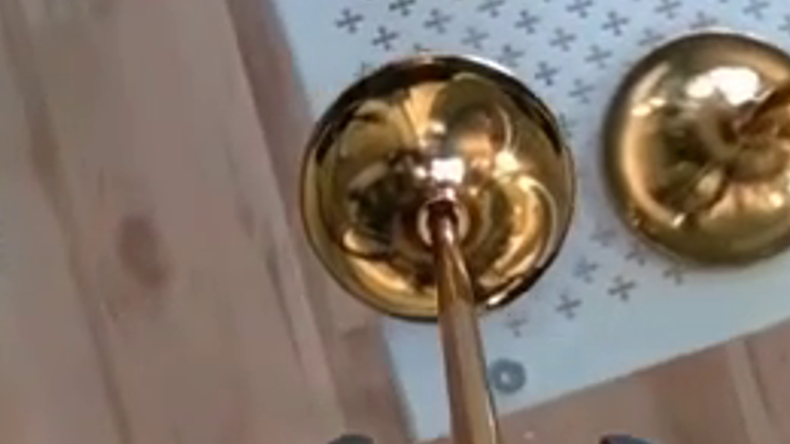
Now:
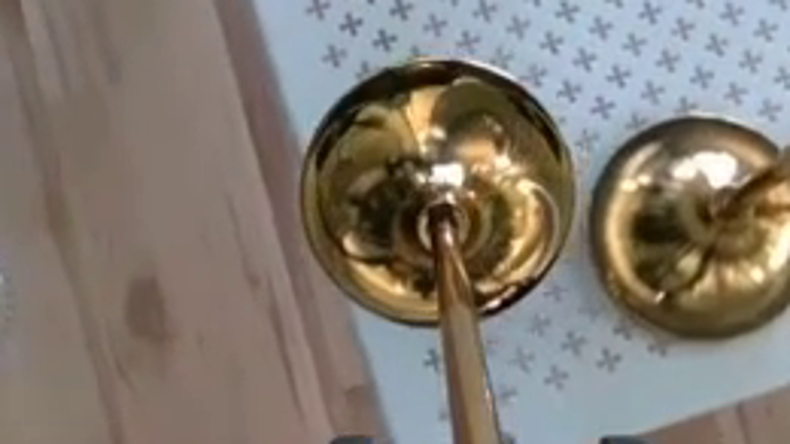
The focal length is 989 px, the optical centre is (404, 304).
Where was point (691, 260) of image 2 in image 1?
[711, 180]
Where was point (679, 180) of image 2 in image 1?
[695, 99]
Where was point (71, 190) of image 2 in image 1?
[58, 125]
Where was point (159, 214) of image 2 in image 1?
[150, 150]
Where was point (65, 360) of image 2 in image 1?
[55, 301]
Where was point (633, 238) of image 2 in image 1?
[650, 163]
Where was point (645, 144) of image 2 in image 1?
[659, 63]
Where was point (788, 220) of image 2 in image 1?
out of view
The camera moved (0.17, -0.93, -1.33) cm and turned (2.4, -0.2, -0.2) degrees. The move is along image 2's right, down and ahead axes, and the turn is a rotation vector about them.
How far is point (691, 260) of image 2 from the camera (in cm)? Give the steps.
Match in image 1: (711, 180)
Lens distortion: small
Without the rotation = (711, 180) rotated by (-2.4, 0.2, 0.2) degrees = (714, 223)
Shift in y = 223 - 260 = -37 px
Pixels from centre = 223 - 304 = -81 px
Depth = (focal length * move down - pixels from centre * move ahead) / shift = (989 * (-0.93) - (-81) * (-1.33)) / (-37) = (-919.77 - 107.73) / (-37) = -1027.5 / (-37) = 27.8 cm
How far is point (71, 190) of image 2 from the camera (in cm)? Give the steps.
Match in image 1: (58, 125)
Lens distortion: small
Without the rotation = (58, 125) rotated by (-2.4, 0.2, 0.2) degrees = (65, 166)
Shift in y = 166 - 190 = -24 px
Pixels from centre = 166 - 304 = -138 px
Depth = (focal length * move down - pixels from centre * move ahead) / shift = (989 * (-0.93) - (-138) * (-1.33)) / (-24) = (-919.77 - 183.54) / (-24) = -1103.31 / (-24) = 46.0 cm
